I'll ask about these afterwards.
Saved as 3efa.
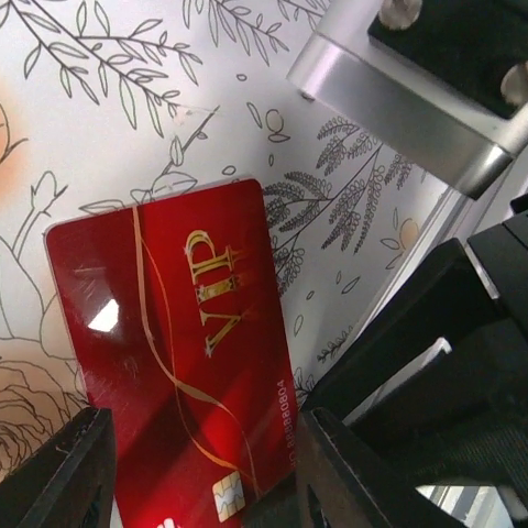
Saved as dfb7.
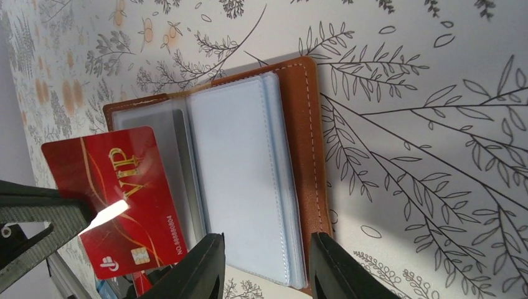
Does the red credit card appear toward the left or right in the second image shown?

left

